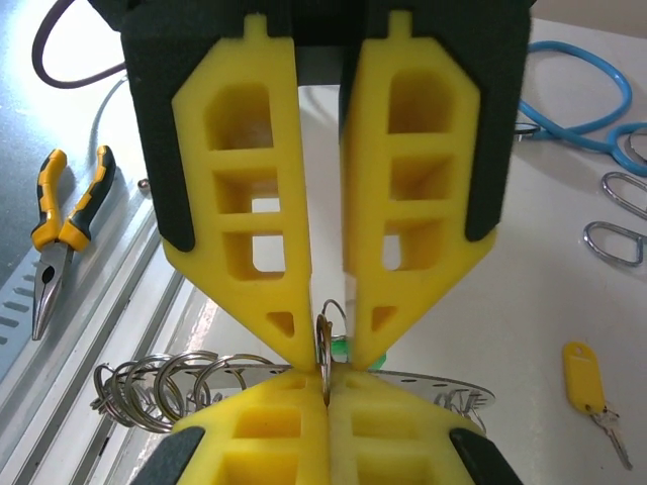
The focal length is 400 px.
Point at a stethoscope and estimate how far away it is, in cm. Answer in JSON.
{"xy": [547, 130], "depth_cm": 37.4}
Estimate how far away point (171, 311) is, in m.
0.274
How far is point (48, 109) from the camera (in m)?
0.362
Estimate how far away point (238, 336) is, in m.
0.267
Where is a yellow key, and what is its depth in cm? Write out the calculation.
Pixel: (582, 376)
Edges: (576, 342), (589, 414)
Size in the image = √((589 − 576)² + (414 − 342)²) = 73 px
True size ≈ 4.8 cm
Depth = focal length × true size / size in the image = 400 × 4.8 / 73 = 26.3 cm
